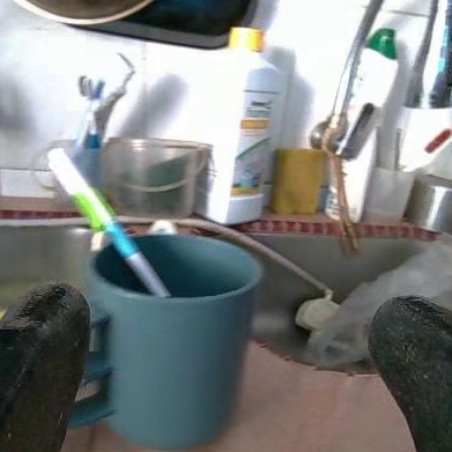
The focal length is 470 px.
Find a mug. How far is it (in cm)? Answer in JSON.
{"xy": [167, 336], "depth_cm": 20.0}
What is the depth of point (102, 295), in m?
0.201
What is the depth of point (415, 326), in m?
0.089
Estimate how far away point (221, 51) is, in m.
0.596
